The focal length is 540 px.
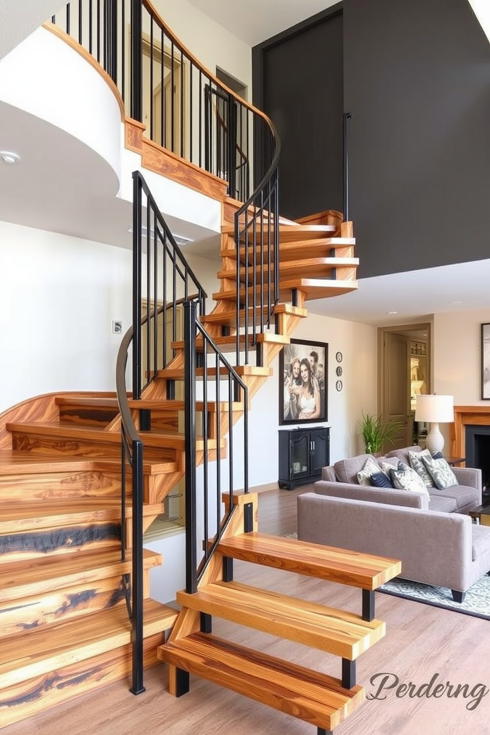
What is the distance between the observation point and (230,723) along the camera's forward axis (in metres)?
2.19

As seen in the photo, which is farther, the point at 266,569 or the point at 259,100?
the point at 259,100

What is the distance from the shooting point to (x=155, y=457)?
317 cm

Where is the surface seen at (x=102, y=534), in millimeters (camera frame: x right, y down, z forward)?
(-730, 854, 2768)

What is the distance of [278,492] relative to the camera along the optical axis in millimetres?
7238

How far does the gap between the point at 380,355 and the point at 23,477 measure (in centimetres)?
803

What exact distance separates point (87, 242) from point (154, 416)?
2.04 m

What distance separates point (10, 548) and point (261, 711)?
52.3 inches

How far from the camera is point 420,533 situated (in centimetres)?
371

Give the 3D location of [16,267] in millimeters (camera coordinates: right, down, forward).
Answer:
(-1865, -813, 4426)

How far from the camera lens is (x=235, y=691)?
7.00 ft

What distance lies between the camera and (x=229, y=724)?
7.18 feet

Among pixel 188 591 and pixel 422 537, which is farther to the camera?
pixel 422 537

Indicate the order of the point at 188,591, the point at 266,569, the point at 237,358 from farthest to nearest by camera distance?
the point at 266,569, the point at 237,358, the point at 188,591

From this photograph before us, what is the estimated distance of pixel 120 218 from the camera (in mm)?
4328

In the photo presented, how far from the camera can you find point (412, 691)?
97.7 inches

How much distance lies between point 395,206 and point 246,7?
344cm

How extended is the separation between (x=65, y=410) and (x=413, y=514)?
285 centimetres

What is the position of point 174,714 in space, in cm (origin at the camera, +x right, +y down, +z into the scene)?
(-29, 142, 223)

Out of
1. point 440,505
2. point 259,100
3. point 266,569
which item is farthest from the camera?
point 259,100

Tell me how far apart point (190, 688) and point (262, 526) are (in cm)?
296

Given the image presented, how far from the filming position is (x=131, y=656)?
242 centimetres

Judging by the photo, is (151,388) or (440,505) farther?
(440,505)
